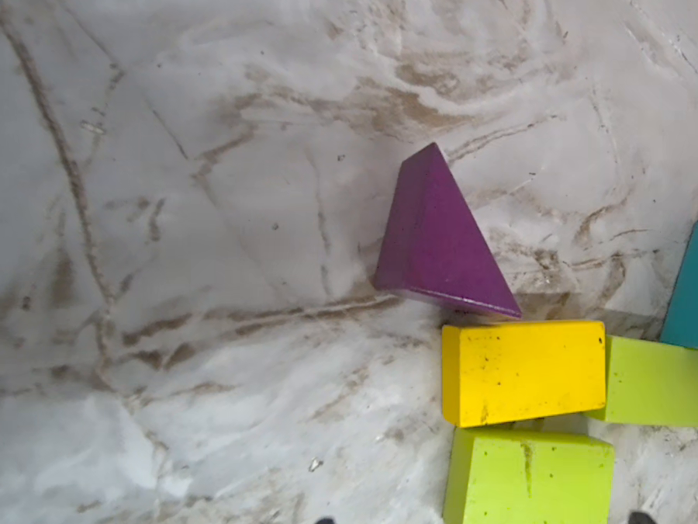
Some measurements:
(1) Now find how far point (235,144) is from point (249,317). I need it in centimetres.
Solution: ~4.7 cm
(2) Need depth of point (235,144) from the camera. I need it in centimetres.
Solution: ~16.5 cm
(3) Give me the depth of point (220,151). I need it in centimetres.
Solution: ~16.4 cm
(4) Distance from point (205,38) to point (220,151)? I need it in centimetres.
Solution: ~3.1 cm
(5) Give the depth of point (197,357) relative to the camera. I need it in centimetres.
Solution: ~16.1 cm
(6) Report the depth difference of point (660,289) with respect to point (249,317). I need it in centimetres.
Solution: ~3.7 cm
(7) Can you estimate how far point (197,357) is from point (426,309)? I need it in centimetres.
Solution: ~6.8 cm
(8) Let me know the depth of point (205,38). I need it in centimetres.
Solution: ~16.4 cm
